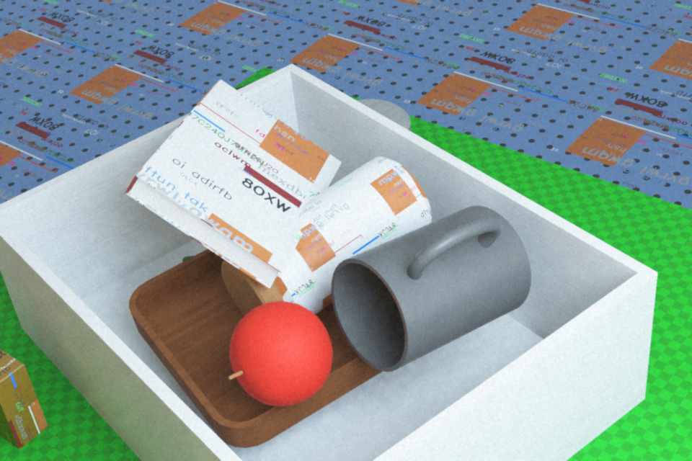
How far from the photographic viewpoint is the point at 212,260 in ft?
2.97

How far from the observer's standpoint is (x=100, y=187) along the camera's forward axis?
91.5cm

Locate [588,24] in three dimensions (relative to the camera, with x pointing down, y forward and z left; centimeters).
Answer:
(-50.3, 277.3, -59.3)

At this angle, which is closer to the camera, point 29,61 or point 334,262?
point 334,262

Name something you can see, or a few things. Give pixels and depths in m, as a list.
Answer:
- book (236, 181): 0.816 m

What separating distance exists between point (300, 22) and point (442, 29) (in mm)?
372

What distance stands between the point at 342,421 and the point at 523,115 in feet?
5.76

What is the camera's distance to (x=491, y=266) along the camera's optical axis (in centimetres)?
75.2

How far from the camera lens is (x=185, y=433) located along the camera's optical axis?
0.69m

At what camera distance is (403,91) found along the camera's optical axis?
8.575 ft

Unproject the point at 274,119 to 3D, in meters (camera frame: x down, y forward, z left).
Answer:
(-0.089, 0.905, 0.057)

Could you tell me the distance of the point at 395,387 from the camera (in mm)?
844

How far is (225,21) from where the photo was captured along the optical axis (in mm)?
2966

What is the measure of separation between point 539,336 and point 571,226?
0.391 ft

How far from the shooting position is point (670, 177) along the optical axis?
226.4 centimetres

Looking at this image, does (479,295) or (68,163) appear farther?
(68,163)

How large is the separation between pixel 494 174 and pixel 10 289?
17.31 inches

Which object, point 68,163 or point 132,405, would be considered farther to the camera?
point 68,163
